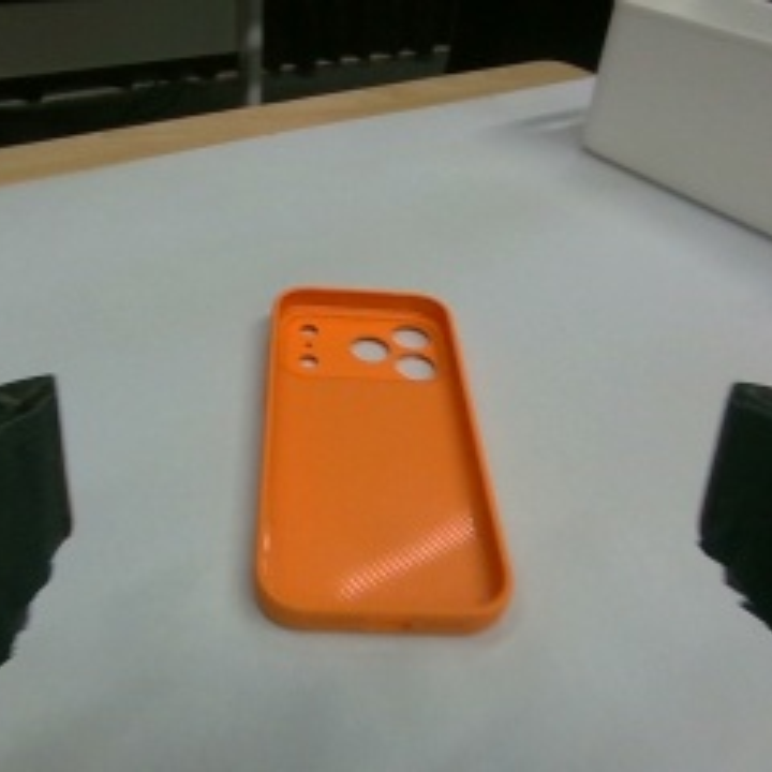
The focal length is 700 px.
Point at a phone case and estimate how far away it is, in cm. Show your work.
Location: (377, 468)
Endpoints: (262, 459), (484, 459)
Size in the image = 484 − 262 = 222 px
Real size ≈ 7.8 cm
Distance = focal length × real size ÷ size in the image = 700 × 7.8 ÷ 222 = 24.6 cm
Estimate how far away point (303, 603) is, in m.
0.203
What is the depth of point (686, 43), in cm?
39.2
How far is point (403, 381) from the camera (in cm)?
28.0
